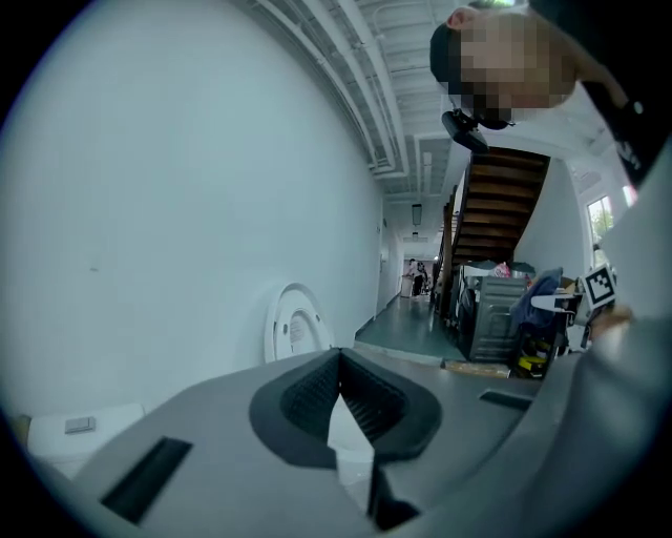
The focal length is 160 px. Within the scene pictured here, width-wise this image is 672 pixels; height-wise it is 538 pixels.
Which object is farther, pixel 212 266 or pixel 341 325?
pixel 341 325

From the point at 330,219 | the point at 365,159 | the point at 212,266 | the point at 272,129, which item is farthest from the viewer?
the point at 365,159

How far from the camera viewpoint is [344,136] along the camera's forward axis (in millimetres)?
1229

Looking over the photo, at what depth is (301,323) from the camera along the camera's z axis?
762mm

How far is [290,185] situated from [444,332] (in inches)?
97.87

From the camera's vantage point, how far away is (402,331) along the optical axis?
1.992 m

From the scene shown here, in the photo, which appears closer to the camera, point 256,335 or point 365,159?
point 256,335

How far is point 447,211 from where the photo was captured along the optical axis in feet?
8.839

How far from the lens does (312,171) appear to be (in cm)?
88.9

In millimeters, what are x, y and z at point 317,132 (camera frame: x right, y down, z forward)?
(-124, -955, 882)

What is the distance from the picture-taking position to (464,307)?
1.375 m

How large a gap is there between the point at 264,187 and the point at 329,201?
562mm

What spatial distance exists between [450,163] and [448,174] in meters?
0.278

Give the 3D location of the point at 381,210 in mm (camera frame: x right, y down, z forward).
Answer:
(768, -1007, 2480)

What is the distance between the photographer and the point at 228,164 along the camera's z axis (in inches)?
17.63

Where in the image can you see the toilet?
(294, 326)

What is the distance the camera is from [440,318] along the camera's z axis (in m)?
2.551

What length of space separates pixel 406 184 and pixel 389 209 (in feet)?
2.443
